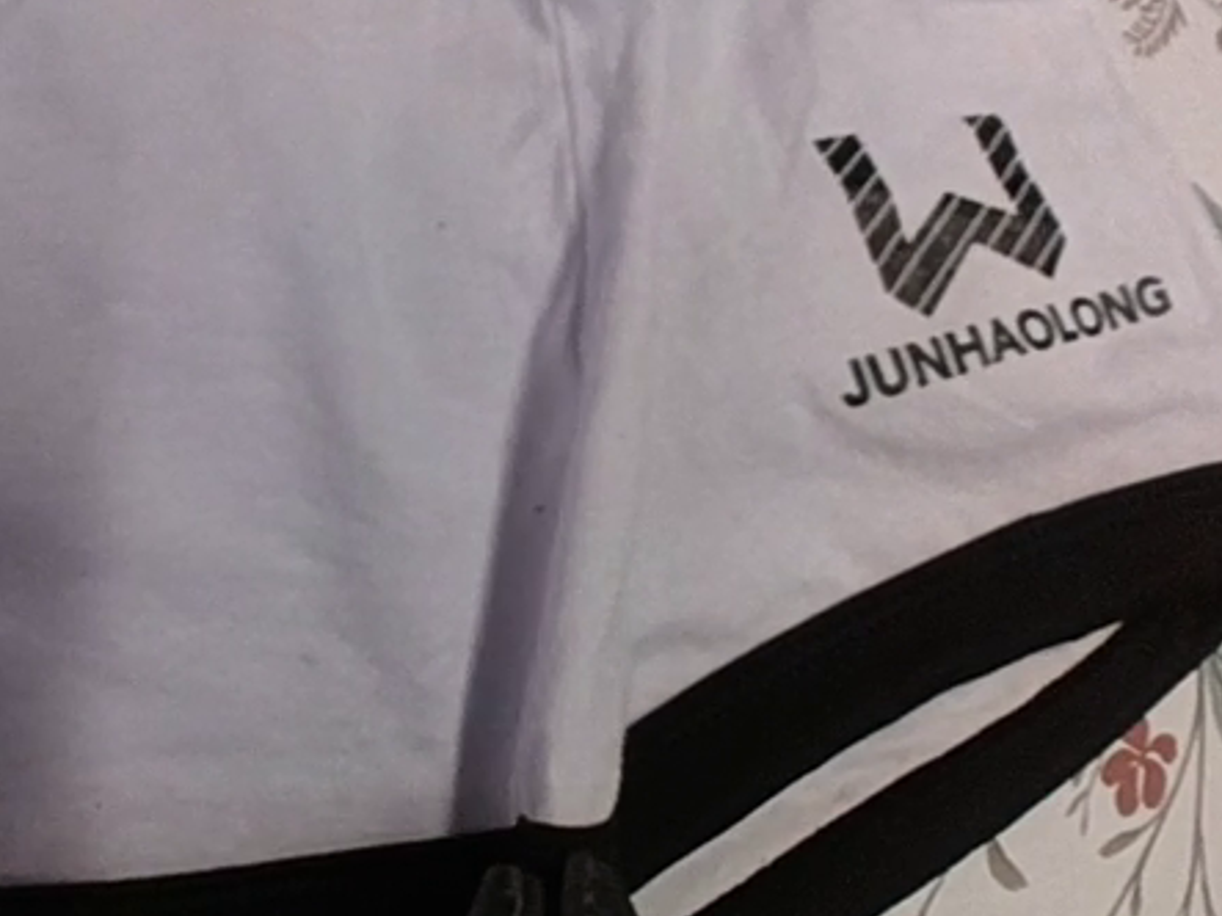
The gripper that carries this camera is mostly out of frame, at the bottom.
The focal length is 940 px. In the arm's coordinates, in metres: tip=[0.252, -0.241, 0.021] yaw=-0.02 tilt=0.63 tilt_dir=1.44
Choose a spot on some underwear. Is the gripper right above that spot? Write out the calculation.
Underwear: pixel (508, 354)
Where the gripper would land: (547, 872)
Error right in the image: about -0.004 m
Error up in the image: about 0.063 m
Image right, in the arm's axes = (cos(yaw), sin(yaw)) = (cos(-0.02), sin(-0.02)) = (1.000, -0.020)
Image up, in the arm's axes = (-sin(yaw), cos(yaw)) = (0.020, 1.000)
Move = error right * image right + error up * image up = -0.004 * (1.000, -0.020) + 0.063 * (0.020, 1.000) = (-0.003, 0.063) m
New position = tip + move = (0.252, -0.241) + (-0.003, 0.063) = (0.249, -0.178) m
Distance to move = sqrt((-0.003)^2 + 0.063^2) = 0.063 m
Lined up (within 0.02 m)? 0.063 >= 0.02, so no
